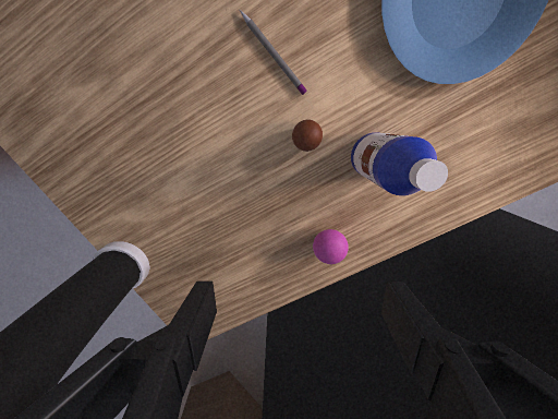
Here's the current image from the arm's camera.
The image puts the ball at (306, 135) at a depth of 32.3 cm.
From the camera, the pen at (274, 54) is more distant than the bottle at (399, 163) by 6.6 cm.
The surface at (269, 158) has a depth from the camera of 37.6 cm.
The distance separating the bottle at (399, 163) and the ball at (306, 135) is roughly 12.3 cm.
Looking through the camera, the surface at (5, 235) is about 132.0 cm away.
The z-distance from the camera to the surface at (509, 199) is 40.1 cm.
